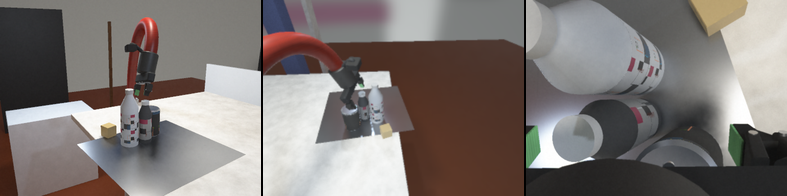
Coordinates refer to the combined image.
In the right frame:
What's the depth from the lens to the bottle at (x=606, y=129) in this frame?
0.203 m

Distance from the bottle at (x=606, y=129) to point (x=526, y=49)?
0.084 m

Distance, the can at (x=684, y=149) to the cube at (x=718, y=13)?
0.138 m

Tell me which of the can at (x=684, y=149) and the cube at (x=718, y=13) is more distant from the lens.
the cube

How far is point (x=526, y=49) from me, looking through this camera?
0.138 m

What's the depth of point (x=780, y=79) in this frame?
0.306 m

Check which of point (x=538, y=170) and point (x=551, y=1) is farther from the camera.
point (x=551, y=1)

